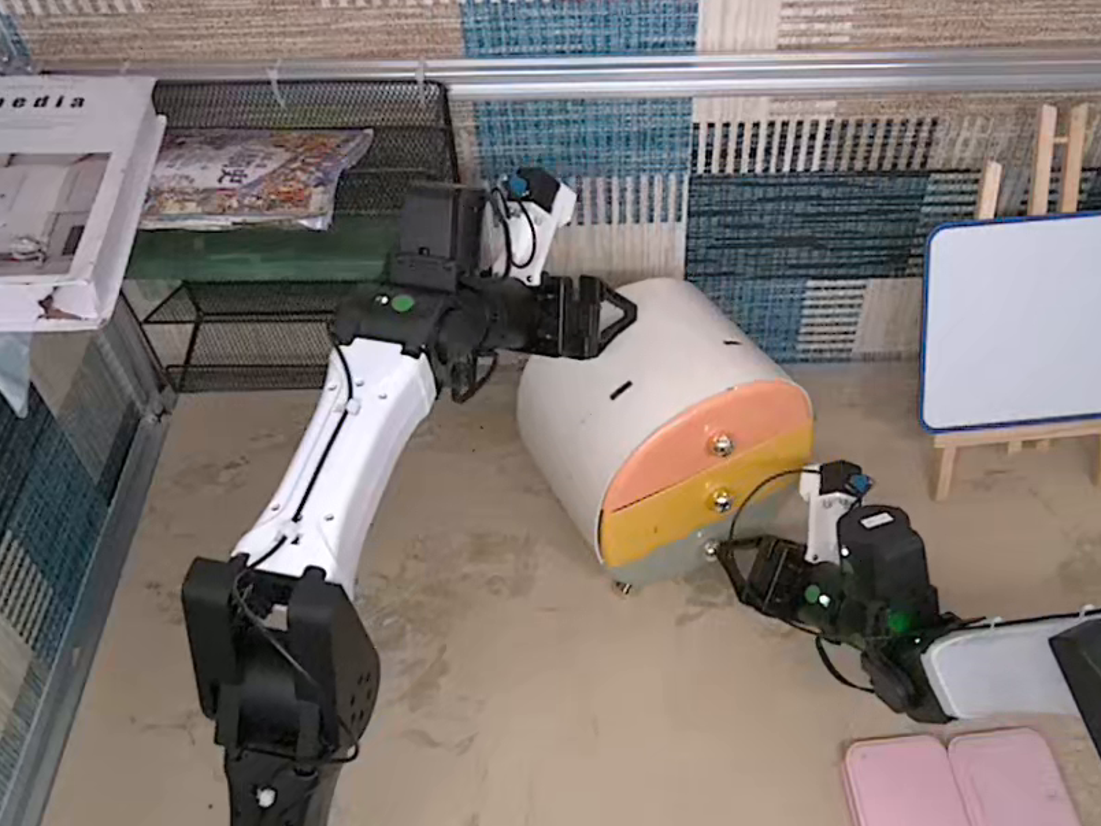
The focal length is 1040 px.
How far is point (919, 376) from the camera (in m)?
1.054
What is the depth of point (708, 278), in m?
1.178
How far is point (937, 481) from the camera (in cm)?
110.4
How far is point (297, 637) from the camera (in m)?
0.582
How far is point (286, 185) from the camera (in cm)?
84.5
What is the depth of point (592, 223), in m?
1.121
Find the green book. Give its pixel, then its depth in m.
(219, 255), 0.952 m
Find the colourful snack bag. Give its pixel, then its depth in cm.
(203, 177), 85.7 cm
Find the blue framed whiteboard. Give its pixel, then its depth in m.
(1097, 310), 1.024 m
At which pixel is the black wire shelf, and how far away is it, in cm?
(212, 334), 120.5 cm
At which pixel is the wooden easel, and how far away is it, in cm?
(1074, 119), 96.7 cm
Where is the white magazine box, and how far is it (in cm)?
(25, 192), 77.3 cm
